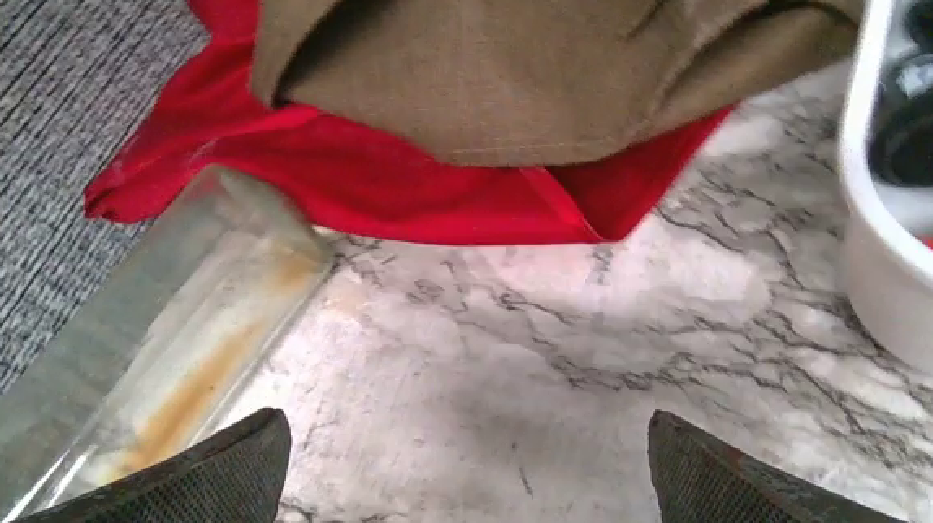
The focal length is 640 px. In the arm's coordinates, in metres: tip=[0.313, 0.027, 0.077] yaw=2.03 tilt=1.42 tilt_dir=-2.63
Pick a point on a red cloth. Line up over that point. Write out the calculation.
Red cloth: pixel (360, 181)
Where the gripper would land: (515, 507)
Gap right in the image ~ -0.058 m
Gap up in the image ~ 0.138 m
Image right, in the arm's axes = (cos(yaw), sin(yaw)) = (cos(2.03), sin(2.03)) = (-0.443, 0.896)
Image up, in the arm's axes = (-sin(yaw), cos(yaw)) = (-0.896, -0.443)
Move = gap right * image right + gap up * image up = -0.058 * (-0.443, 0.896) + 0.138 * (-0.896, -0.443) = (-0.098, -0.113) m
Goal = tip + move = (0.313, 0.027) + (-0.098, -0.113) = (0.215, -0.086) m
Length of the move = sqrt((-0.098)**2 + (-0.113)**2) = 0.150 m
Lined up before the move (within 0.02 m)? 0.150 >= 0.02, so no
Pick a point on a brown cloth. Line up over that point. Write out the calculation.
Brown cloth: pixel (490, 59)
Where the gripper would land: (515, 507)
Gap right in the image ~ 0.007 m, after correcting for the viewing angle (in raw pixels, the point is left of the landing spot)
Gap up in the image ~ 0.161 m
Image right, in the arm's axes = (cos(yaw), sin(yaw)) = (cos(2.03), sin(2.03)) = (-0.443, 0.896)
Image up, in the arm's axes = (-sin(yaw), cos(yaw)) = (-0.896, -0.443)
Move = gap right * image right + gap up * image up = 0.007 * (-0.443, 0.896) + 0.161 * (-0.896, -0.443) = (-0.147, -0.065) m
Goal = tip + move = (0.313, 0.027) + (-0.147, -0.065) = (0.166, -0.038) m
Length of the move = sqrt((-0.147)**2 + (-0.065)**2) = 0.161 m
Lined up before the move (within 0.02 m)? 0.161 >= 0.02, so no
